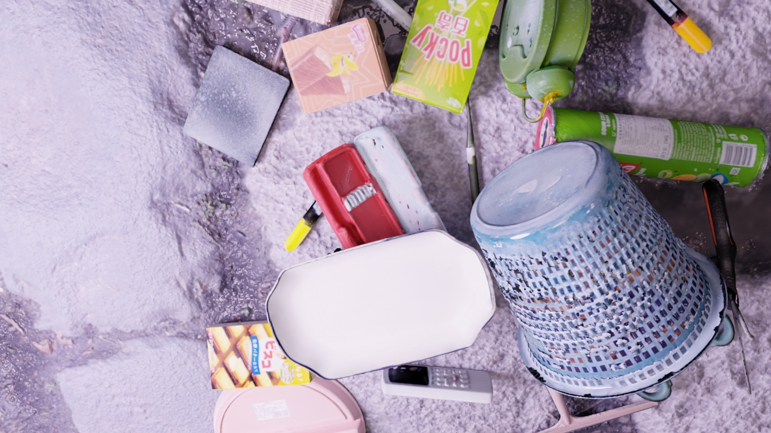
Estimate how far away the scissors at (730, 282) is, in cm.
59.8
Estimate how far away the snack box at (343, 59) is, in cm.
61.1
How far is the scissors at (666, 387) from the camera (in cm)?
72.7
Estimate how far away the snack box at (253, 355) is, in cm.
75.7
